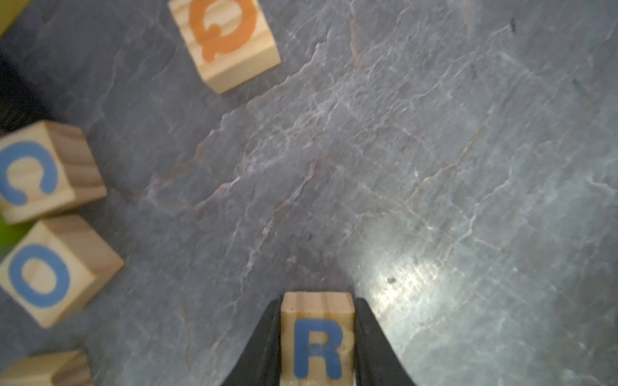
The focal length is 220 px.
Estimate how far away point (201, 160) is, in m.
0.095
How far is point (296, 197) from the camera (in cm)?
9.6
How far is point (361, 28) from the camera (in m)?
0.091
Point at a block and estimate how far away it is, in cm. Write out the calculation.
Pixel: (226, 34)
Edge pixels: (188, 50), (264, 16)
Span in the image = sqrt((264 - 188)^2 + (50 - 16)^2) = 83 px
Physical span: about 3.0 cm
Distance = focal length * physical span / span in the image = 220 * 3.0 / 83 = 8.0 cm
